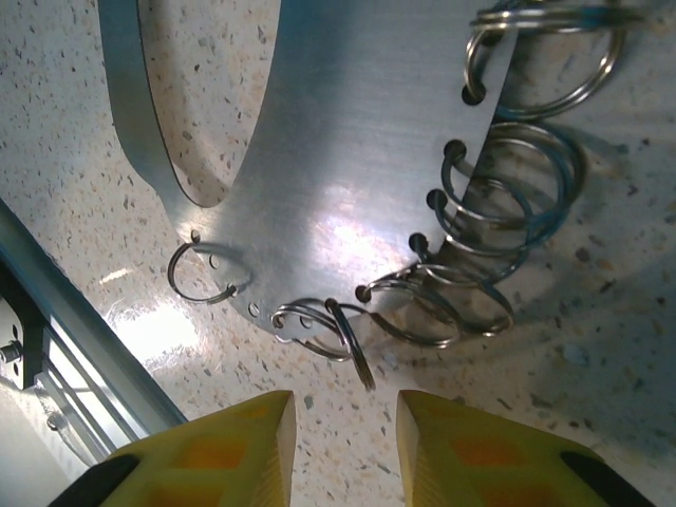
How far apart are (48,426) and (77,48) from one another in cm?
25.1

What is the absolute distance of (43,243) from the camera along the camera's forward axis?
8.17 inches

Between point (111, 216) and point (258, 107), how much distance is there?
92 millimetres

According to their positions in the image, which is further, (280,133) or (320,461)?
(320,461)

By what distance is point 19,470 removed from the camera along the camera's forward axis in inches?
13.56

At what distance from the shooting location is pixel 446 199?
0.270 ft

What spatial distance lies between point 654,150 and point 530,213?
0.81 inches

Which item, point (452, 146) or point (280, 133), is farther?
point (280, 133)

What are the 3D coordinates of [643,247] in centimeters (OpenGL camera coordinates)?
(5.1, 0.2, -6.9)

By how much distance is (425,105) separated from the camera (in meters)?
0.080

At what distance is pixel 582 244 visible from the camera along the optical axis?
0.074 meters

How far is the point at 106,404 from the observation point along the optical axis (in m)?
0.219

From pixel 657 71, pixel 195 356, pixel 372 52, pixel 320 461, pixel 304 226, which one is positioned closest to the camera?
pixel 657 71

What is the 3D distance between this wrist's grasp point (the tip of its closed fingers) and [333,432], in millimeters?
35

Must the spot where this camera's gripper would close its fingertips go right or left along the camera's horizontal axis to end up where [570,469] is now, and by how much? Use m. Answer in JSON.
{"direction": "right", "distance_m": 0.032}

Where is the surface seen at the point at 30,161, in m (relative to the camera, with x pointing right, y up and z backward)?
(-0.145, 0.045, -0.192)

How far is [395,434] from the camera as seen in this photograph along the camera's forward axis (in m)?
0.110

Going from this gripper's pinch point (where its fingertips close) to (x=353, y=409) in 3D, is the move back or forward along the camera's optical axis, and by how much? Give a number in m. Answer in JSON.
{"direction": "forward", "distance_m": 0.023}

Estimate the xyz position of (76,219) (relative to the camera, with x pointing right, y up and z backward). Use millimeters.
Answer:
(-116, 17, -180)

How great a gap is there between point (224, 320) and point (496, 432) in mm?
95

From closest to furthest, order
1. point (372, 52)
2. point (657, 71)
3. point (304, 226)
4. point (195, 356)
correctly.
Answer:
point (657, 71) → point (372, 52) → point (304, 226) → point (195, 356)

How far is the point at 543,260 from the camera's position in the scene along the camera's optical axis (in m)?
0.078

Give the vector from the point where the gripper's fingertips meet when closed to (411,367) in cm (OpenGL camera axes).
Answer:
(1.6, 0.8, -0.8)

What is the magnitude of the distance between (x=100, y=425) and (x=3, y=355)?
7.5cm

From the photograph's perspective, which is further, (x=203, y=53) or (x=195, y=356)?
(x=195, y=356)

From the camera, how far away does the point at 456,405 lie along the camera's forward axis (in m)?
0.081
